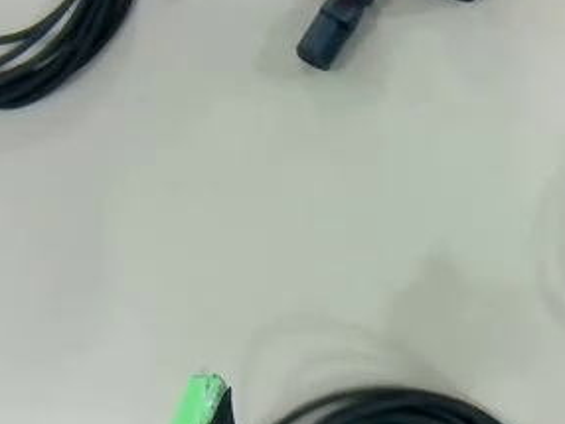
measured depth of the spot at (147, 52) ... 12.9 inches
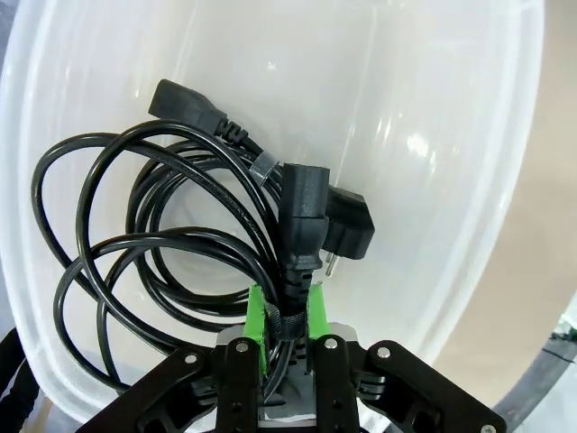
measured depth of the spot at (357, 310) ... 10.3 inches
